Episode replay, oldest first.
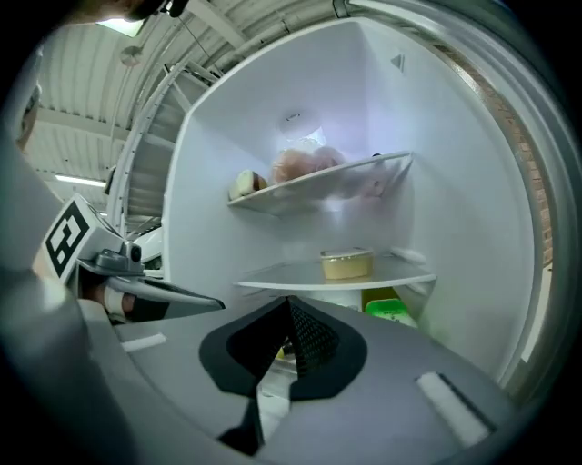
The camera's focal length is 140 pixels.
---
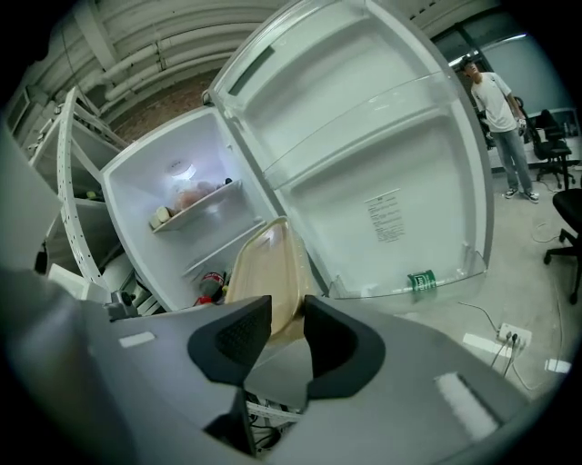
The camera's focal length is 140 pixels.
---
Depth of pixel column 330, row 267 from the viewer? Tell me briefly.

351mm or so.

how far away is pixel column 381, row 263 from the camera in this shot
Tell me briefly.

Estimated at 294mm.

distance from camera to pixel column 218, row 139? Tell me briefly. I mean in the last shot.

Looks like 448mm.

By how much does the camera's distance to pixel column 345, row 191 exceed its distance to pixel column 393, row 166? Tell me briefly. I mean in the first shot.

By about 130mm.

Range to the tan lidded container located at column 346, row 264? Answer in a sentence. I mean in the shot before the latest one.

It's roughly 249mm from the lens.

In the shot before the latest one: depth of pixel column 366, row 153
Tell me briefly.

431mm, roughly.

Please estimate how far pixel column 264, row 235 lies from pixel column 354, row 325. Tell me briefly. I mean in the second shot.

About 177mm, straight-line.

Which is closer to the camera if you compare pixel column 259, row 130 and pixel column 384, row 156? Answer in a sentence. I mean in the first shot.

It looks like pixel column 384, row 156 is nearer.

